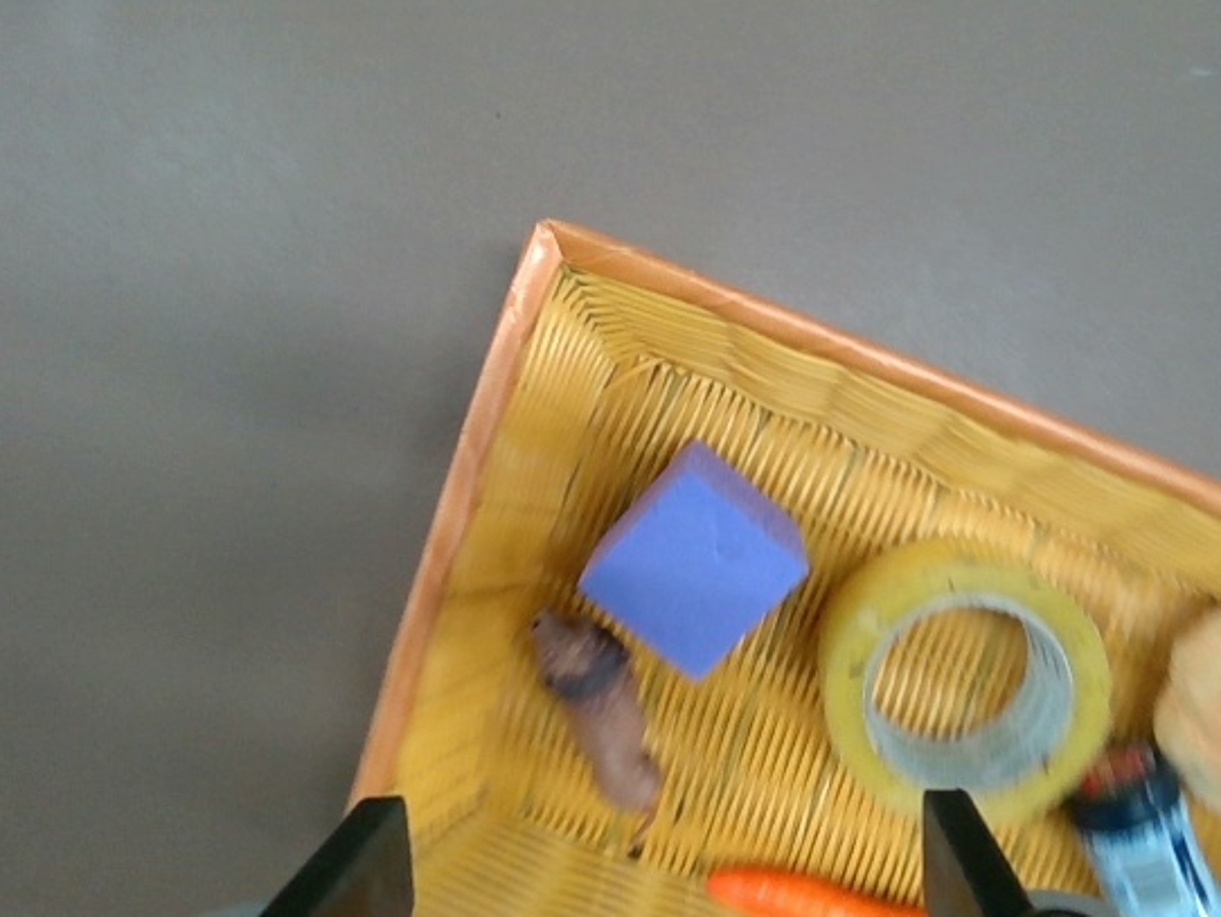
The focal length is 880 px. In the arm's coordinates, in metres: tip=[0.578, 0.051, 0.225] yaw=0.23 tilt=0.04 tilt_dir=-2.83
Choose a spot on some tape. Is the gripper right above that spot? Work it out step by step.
Tape: pixel (1028, 755)
Spot straight below the gripper: (709, 600)
Gap right in the image ≈ 0.129 m
Gap up in the image ≈ -0.073 m
Image right, in the arm's axes = (cos(yaw), sin(yaw)) = (cos(0.23), sin(0.23)) = (0.974, 0.228)
Image up, in the arm's axes = (-sin(yaw), cos(yaw)) = (-0.228, 0.974)
Move = gap right × image right + gap up × image up = 0.129 × (0.974, 0.228) + (-0.073) × (-0.228, 0.974) = (0.142, -0.042) m
Goal = tip + move = (0.578, 0.051) + (0.142, -0.042) = (0.720, 0.009) m
Length of the move = √(0.142² + (-0.042)²) = 0.148 m
Lined up (within 0.02 m)? 0.148 ≥ 0.02, so no
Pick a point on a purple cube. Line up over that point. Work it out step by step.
Purple cube: pixel (703, 557)
Spot straight below the gripper: (709, 600)
Gap right in the image ≈ -0.001 m
Gap up in the image ≈ 0.017 m
Image right, in the arm's axes = (cos(yaw), sin(yaw)) = (cos(0.23), sin(0.23)) = (0.974, 0.228)
Image up, in the arm's axes = (-sin(yaw), cos(yaw)) = (-0.228, 0.974)
Move = gap right × image right + gap up × image up = -0.001 × (0.974, 0.228) + 0.017 × (-0.228, 0.974) = (-0.005, 0.016) m
Goal = tip + move = (0.578, 0.051) + (-0.005, 0.016) = (0.573, 0.067) m
Length of the move = √((-0.005)² + 0.016²) = 0.017 m
Lined up to begin with (within 0.02 m)? 0.017 < 0.02, so yes
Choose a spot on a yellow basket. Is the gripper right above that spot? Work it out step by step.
Yellow basket: pixel (622, 359)
Spot straight below the gripper: (709, 600)
Gap right in the image ≈ -0.037 m
Gap up in the image ≈ 0.089 m
Image right, in the arm's axes = (cos(yaw), sin(yaw)) = (cos(0.23), sin(0.23)) = (0.974, 0.228)
Image up, in the arm's axes = (-sin(yaw), cos(yaw)) = (-0.228, 0.974)
Move = gap right × image right + gap up × image up = -0.037 × (0.974, 0.228) + 0.089 × (-0.228, 0.974) = (-0.056, 0.078) m
Goal = tip + move = (0.578, 0.051) + (-0.056, 0.078) = (0.522, 0.129) m
Length of the move = √((-0.056)² + 0.078²) = 0.096 m
Lined up (within 0.02 m)? 0.096 ≥ 0.02, so no
